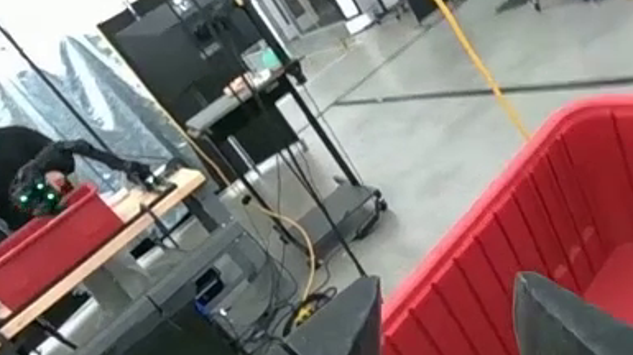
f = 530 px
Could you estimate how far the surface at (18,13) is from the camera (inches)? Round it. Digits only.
157
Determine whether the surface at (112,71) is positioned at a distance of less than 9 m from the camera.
Yep
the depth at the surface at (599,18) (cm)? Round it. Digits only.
322
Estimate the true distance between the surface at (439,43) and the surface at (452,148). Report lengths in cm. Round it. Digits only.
215
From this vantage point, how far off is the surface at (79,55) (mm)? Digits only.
3971
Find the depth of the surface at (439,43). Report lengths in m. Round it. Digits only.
4.86
